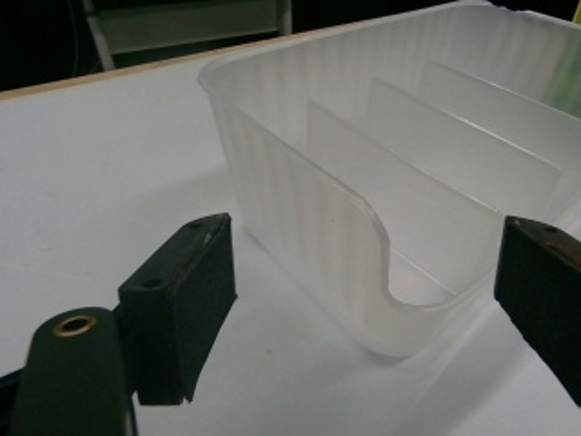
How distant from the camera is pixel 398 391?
0.17 meters

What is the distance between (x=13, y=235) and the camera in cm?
23.8

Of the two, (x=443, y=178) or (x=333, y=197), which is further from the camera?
(x=443, y=178)

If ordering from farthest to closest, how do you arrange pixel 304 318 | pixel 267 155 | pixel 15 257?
1. pixel 15 257
2. pixel 304 318
3. pixel 267 155

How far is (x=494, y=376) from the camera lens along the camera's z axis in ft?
0.55

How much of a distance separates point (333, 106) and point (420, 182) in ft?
0.31

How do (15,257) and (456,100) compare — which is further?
(456,100)

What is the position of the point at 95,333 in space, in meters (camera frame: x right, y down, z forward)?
(-0.030, 0.018, 0.065)

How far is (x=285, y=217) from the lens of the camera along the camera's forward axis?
175 millimetres

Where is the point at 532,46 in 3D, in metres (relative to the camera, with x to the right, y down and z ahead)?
(0.173, -0.122, 0.264)

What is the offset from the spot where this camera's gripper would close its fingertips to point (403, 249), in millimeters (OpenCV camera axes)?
(43, 10, 103)

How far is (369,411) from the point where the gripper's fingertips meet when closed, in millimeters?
87

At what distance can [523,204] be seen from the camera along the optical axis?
0.20 m

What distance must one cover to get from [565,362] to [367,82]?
22.5 cm

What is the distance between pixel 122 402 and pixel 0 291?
0.20m

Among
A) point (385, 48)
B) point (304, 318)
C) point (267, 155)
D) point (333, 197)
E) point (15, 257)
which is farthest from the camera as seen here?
point (385, 48)

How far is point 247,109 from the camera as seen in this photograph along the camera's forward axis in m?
0.22

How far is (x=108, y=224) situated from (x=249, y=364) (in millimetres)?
126

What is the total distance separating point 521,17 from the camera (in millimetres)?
266

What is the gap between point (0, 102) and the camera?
1.155 feet

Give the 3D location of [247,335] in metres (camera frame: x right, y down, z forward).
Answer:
(-0.019, 0.055, 0.188)

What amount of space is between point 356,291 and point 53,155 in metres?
0.25

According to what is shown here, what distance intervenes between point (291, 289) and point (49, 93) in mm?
303

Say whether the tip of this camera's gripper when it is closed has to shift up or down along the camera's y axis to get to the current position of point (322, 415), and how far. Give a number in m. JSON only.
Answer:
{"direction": "down", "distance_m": 0.073}

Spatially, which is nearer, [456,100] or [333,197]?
[333,197]

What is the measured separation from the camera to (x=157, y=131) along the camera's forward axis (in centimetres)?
31.7

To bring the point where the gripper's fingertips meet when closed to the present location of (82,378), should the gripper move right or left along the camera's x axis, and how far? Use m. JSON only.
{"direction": "left", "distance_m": 0.048}
